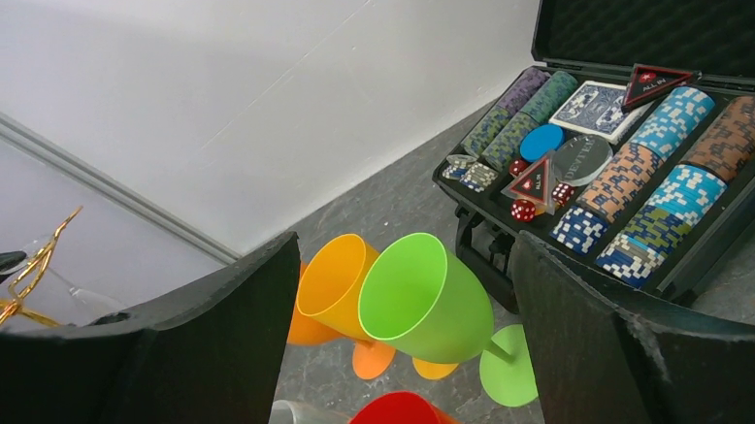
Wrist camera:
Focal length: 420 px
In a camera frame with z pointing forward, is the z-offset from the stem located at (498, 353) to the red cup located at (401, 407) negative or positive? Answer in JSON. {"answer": "negative"}
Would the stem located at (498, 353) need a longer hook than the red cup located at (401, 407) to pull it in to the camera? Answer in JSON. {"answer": "yes"}
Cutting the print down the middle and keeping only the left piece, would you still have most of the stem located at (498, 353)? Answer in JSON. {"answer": "no"}
